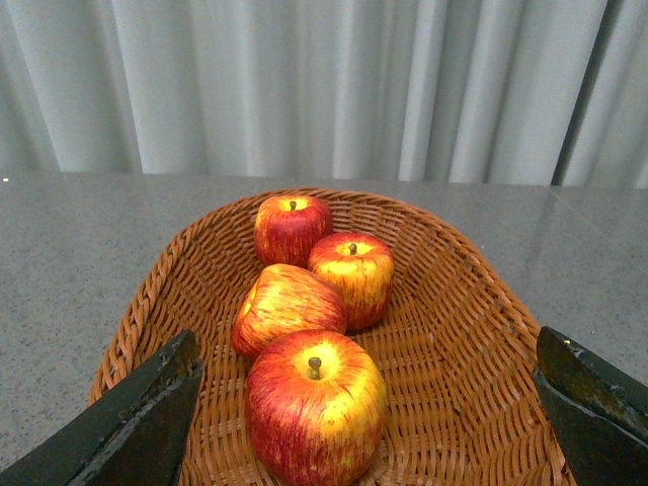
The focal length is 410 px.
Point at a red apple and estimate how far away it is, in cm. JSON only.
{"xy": [291, 223], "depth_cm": 32.6}
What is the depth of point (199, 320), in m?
0.30
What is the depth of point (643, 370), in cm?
29.9
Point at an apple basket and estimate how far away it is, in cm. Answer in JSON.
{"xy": [451, 346], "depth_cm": 28.3}
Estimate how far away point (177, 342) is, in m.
0.09
